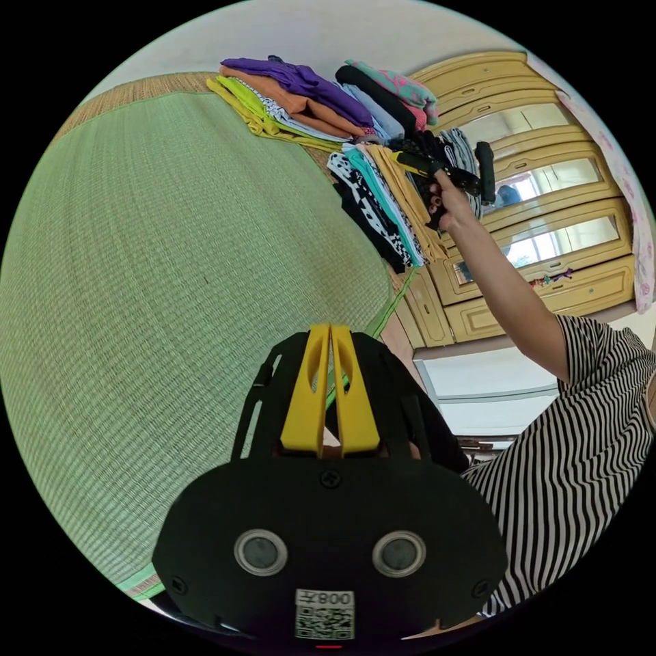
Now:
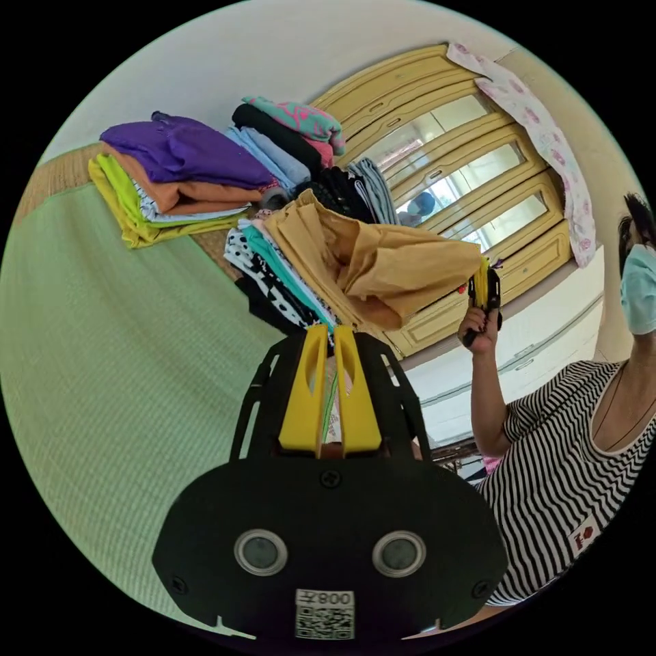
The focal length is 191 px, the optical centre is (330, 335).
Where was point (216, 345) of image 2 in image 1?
[314, 215]
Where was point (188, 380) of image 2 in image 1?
[285, 224]
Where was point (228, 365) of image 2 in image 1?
[320, 232]
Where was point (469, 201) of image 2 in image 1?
[548, 201]
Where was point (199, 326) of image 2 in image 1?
[302, 198]
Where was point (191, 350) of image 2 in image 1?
[293, 208]
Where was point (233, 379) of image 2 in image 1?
[321, 243]
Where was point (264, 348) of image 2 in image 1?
[350, 238]
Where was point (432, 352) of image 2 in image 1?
[483, 343]
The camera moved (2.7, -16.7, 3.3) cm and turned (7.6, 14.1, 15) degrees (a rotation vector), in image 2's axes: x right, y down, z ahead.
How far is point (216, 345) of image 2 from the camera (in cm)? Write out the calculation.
Same point in image 1: (314, 215)
Lens distortion: too large to triangulate
Estimated depth ≈ 27.7 cm
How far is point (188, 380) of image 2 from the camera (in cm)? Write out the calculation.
Same point in image 1: (285, 224)
Lens distortion: too large to triangulate
Estimated depth ≈ 21.8 cm
